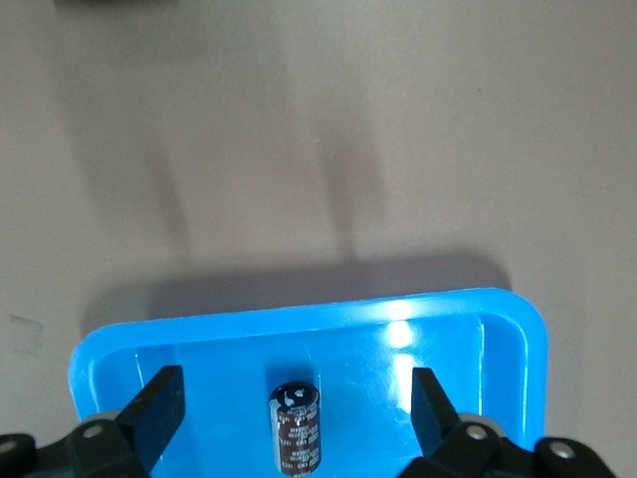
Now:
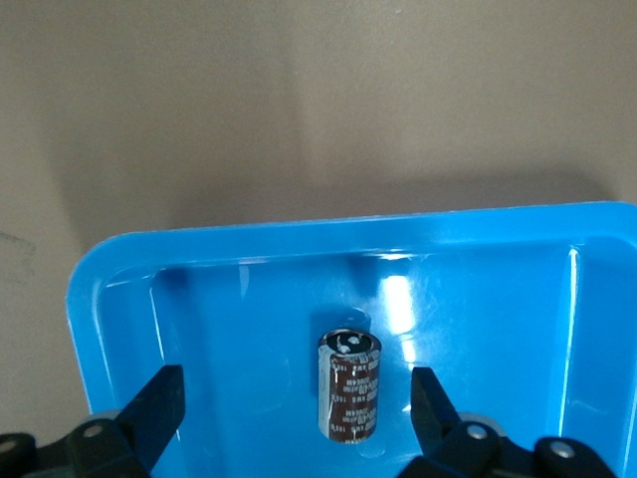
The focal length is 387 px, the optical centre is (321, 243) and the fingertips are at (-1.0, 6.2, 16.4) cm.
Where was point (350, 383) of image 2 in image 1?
[293, 431]
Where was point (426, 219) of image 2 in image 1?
[360, 305]
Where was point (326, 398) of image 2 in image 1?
[277, 442]
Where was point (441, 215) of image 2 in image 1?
[371, 302]
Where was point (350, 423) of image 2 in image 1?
[296, 461]
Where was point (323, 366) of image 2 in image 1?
[273, 417]
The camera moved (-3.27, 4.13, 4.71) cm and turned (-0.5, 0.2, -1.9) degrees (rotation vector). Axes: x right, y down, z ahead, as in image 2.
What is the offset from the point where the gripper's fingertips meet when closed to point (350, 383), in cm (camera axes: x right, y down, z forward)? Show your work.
Match in image 1: (293, 431)
Lens distortion: small
With the camera's turn undone = (293, 431) rotated by (0.5, -0.2, 1.9) degrees = (286, 426)
Parallax in x = 286 - 350 = -64 px
Pixels from centre = 286 - 321 = -35 px
Depth = (focal length × move right - pixels from centre × move ahead) / parallax = (387 × (-3.27) - (-35) × 4.71) / (-64) = (-1265.49 - (-164.85)) / (-64) = -1100.64 / (-64) = 17.2 cm
Right of the camera = (x - centre x) × depth / focal length = (350 - 321) × 17.2 / 387 = 1.3 cm
Down from the camera = (y - centre y) × depth / focal length = (383 - 243) × 17.2 / 387 = 6.2 cm
Offset = (right, down, depth) - fingertips = (1.3, 6.2, 17.2) - (-1.0, 6.2, 16.4) = (2.3, 0.0, 0.8) cm
If I closed now, would that point be between the fingertips? maybe
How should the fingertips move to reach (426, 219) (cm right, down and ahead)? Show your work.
Match in image 1: (360, 305)
Lens distortion: small
With the camera's turn undone = (360, 305) rotated by (0.5, -0.2, 1.9) degrees = (357, 303)
Parallax in y = 303 - 219 = 84 px
Pixels from centre = 303 - 243 = 60 px
Depth = (focal length × move down - pixels from centre × move ahead) / parallax = (387 × 4.13 - 60 × 4.71) / 84 = (1598.31 - 282.6) / 84 = 1315.71 / 84 = 15.7 cm
Right of the camera = (x - centre x) × depth / focal length = (426 - 321) × 15.7 / 387 = 4.3 cm
Down from the camera = (y - centre y) × depth / focal length = (219 - 243) × 15.7 / 387 = -1.0 cm
Offset = (right, down, depth) - fingertips = (4.3, -1.0, 15.7) - (-1.0, 6.2, 16.4) = (5.3, -7.2, -0.7) cm
If I closed now, would that point be between the fingertips? no
